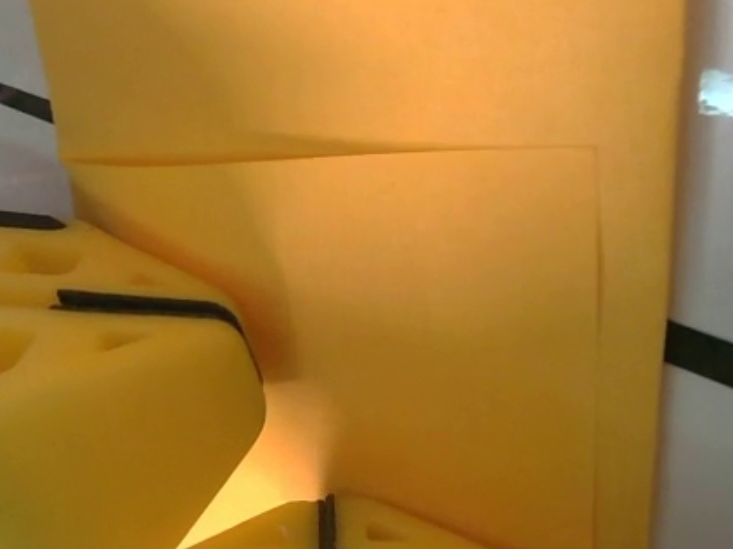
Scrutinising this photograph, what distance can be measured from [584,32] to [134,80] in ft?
0.206

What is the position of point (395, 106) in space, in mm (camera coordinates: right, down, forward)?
(3, -18, 72)

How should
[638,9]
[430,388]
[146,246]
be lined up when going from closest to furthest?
[638,9]
[430,388]
[146,246]

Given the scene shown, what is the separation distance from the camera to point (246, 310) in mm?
90

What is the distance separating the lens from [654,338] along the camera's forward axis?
0.064 meters

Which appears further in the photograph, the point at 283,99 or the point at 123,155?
the point at 123,155

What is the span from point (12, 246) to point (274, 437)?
45 millimetres

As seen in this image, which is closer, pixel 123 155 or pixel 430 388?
pixel 430 388

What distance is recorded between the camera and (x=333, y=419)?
8.8cm

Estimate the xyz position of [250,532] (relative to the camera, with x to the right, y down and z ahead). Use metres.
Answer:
(-0.013, 0.030, 0.078)

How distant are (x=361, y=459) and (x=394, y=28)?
5.2 centimetres

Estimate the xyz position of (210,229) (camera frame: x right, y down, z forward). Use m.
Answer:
(-0.021, -0.006, 0.091)

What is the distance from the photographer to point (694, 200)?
6.0 cm

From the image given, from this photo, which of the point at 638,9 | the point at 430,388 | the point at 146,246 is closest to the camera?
the point at 638,9

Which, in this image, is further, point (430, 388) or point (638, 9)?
point (430, 388)

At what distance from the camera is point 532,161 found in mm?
66

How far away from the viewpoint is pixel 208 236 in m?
0.092

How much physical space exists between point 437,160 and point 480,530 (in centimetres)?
4.3

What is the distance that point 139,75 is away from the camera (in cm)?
9.5

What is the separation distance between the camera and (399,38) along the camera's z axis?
70 millimetres

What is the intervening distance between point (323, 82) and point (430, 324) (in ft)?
0.097

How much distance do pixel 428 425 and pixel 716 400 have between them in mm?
30

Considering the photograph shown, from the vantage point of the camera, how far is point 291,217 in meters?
0.083
